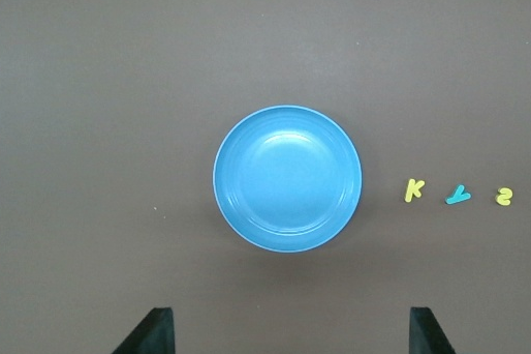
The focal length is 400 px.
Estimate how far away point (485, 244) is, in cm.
57.0
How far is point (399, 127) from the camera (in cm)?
55.0
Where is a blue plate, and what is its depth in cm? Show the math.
Location: (286, 165)
Opposite edges: (213, 179), (361, 179)
Size in pixels = 361 - 213 = 148 px
Physical size: about 19.6 cm
Distance from the camera = focal length * physical size / size in pixels = 400 * 19.6 / 148 = 53.0 cm
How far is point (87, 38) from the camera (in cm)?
53.2
